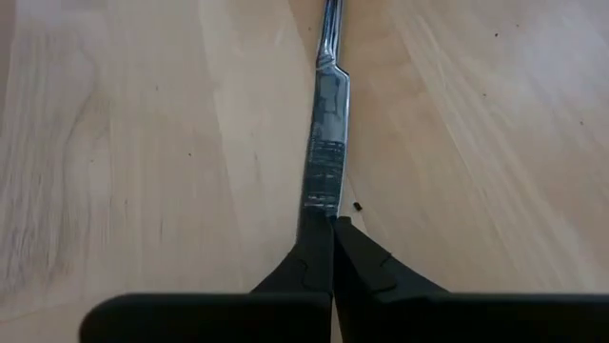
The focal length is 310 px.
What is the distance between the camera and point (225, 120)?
0.324 feet

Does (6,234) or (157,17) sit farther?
(157,17)

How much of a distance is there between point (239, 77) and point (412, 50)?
0.065 metres

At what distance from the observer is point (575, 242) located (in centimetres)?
9.7

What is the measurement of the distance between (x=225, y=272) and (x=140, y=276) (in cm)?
2.3

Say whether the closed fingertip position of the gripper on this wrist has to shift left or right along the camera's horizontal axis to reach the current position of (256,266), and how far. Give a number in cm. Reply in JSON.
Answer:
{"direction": "left", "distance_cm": 2.4}

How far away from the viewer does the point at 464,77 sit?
11.3cm

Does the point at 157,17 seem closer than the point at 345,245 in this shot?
No

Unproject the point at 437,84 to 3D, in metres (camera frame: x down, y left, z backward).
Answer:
(-0.033, -0.048, -0.112)

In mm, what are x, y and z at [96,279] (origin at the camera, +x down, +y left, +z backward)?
(29, 58, -83)

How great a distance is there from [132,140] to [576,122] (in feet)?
0.499

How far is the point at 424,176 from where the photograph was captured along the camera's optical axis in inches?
3.99

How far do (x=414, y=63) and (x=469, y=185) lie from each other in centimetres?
4.9

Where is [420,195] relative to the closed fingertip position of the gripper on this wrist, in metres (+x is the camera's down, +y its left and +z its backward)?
(-0.012, -0.026, 0.010)

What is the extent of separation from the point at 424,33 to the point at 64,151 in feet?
0.431

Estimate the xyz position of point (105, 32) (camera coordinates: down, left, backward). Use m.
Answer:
(-0.053, 0.075, -0.113)

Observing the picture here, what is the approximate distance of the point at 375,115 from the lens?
107mm

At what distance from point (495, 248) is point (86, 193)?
12.5 centimetres

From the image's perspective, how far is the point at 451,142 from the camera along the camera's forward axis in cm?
10.5

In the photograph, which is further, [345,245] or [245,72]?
[245,72]

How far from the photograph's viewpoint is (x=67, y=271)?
8.4 cm

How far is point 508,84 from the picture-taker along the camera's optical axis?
11.3 cm

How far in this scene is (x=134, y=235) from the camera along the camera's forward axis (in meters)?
0.087

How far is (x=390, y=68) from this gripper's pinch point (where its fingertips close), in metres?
0.062
